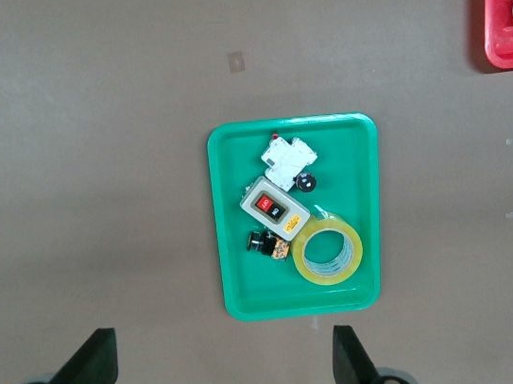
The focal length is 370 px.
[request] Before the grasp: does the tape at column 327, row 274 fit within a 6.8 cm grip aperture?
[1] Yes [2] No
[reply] 2
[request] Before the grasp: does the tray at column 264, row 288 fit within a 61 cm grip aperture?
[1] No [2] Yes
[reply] 2
